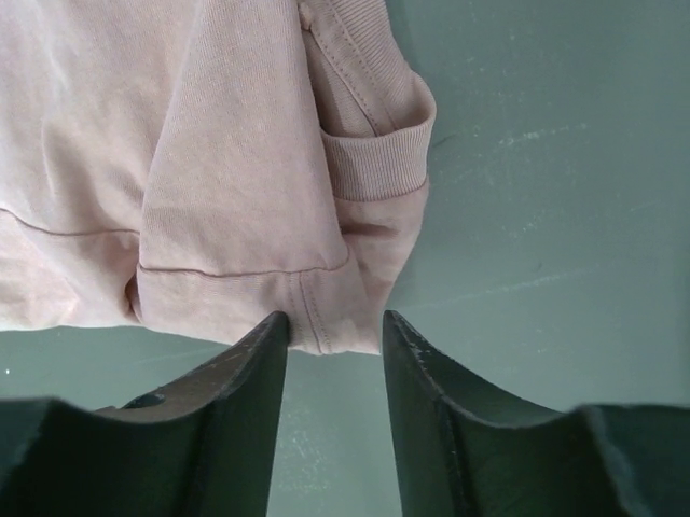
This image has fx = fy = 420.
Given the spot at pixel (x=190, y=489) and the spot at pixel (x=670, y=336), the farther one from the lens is the spot at pixel (x=670, y=336).
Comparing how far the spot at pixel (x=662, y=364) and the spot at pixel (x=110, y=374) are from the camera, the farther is the spot at pixel (x=110, y=374).
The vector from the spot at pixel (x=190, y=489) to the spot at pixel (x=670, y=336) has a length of 20 centimetres.
